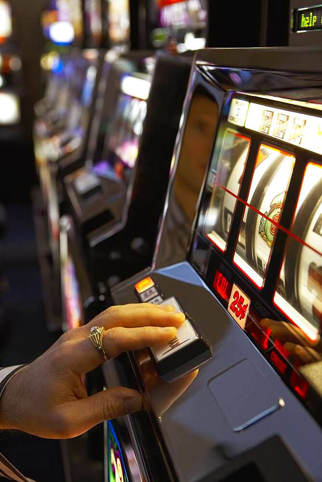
Which one is more in the foreground, the slot machine screen seen at (x=125, y=129) or the illuminated display panel seen at (x=262, y=211)? Between the slot machine screen seen at (x=125, y=129) and the illuminated display panel seen at (x=262, y=211), the one that comes first in depth is the illuminated display panel.
What is the length of the illuminated display panel seen at (x=262, y=211) at its widest or tallest, whichever is longer (m)? From one end to the other, the illuminated display panel seen at (x=262, y=211) is roughly 0.18 meters.
